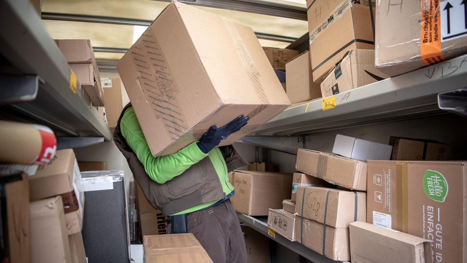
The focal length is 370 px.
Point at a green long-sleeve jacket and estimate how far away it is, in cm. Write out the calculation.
Pixel: (170, 160)
Endpoints: (120, 129), (231, 191)
Size in the image = √((231 − 120)² + (191 − 129)²) = 127 px
Real size ≈ 56.6 cm
Depth = focal length × real size / size in the image = 370 × 56.6 / 127 = 164.9 cm
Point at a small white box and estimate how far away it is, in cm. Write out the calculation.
Pixel: (361, 148)
Endpoints: (334, 144), (390, 153)
Size in the image = √((390 − 334)² + (153 − 144)²) = 57 px
Real size ≈ 25.2 cm
Depth = focal length × real size / size in the image = 370 × 25.2 / 57 = 163.6 cm
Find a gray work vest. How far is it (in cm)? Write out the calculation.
Pixel: (180, 184)
Endpoints: (130, 168), (222, 186)
Size in the image = √((222 − 130)² + (186 − 168)²) = 94 px
Real size ≈ 43.8 cm
Depth = focal length × real size / size in the image = 370 × 43.8 / 94 = 172.4 cm
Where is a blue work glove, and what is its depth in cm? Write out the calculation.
Pixel: (220, 133)
Endpoints: (199, 147), (247, 117)
Size in the image = √((247 − 199)² + (147 − 117)²) = 57 px
Real size ≈ 22.8 cm
Depth = focal length × real size / size in the image = 370 × 22.8 / 57 = 148.0 cm
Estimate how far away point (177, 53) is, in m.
1.332
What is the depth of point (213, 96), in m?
1.234
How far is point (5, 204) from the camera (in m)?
0.729
